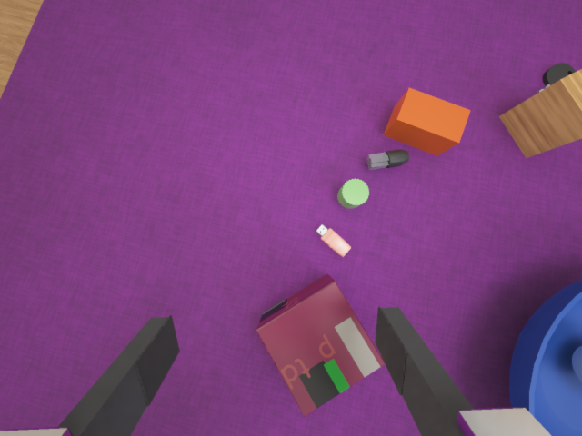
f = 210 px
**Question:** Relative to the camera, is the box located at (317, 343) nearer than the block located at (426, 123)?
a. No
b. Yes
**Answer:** b. Yes

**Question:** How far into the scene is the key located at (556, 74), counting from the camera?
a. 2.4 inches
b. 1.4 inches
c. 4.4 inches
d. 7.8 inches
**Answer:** d. 7.8 inches

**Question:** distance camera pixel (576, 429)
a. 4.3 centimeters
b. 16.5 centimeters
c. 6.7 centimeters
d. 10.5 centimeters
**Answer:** b. 16.5 centimeters

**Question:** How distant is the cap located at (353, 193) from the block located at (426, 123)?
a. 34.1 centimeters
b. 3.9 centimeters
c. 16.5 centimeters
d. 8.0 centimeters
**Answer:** d. 8.0 centimeters

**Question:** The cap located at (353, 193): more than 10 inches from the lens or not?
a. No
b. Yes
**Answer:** a. No

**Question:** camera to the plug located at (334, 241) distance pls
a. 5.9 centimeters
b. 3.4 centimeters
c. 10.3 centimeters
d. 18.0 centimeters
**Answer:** d. 18.0 centimeters

